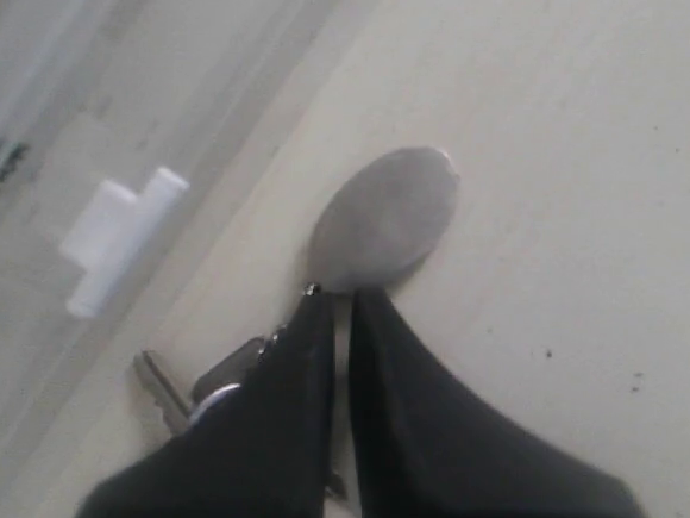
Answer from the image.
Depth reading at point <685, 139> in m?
0.110 m.
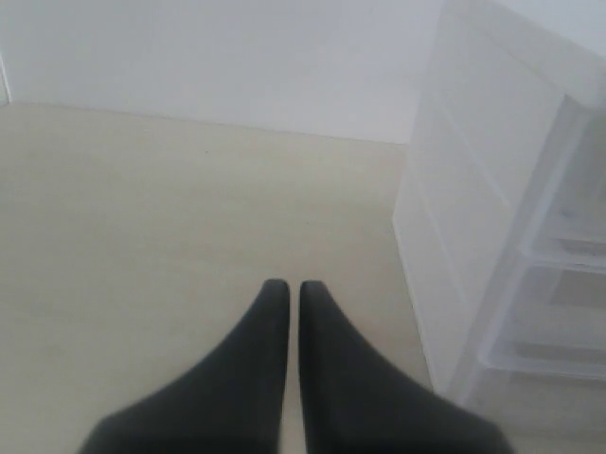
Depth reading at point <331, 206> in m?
0.466 m.
